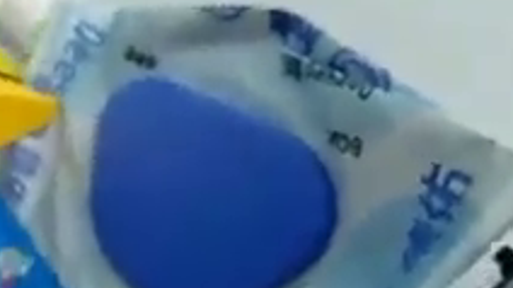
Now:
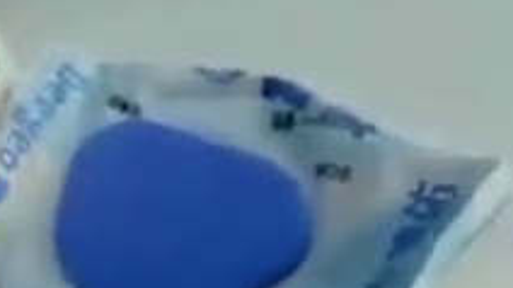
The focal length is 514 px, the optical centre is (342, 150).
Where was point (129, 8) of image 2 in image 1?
out of view
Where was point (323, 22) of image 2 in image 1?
out of view
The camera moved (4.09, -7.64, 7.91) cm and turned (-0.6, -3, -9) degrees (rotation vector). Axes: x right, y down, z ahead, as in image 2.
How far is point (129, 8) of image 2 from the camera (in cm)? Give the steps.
Same point in image 1: out of view, so can't triangulate
Estimated depth ≈ 27.4 cm
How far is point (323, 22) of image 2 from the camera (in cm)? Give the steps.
Same point in image 1: out of view, so can't triangulate
Estimated depth ≈ 22.6 cm
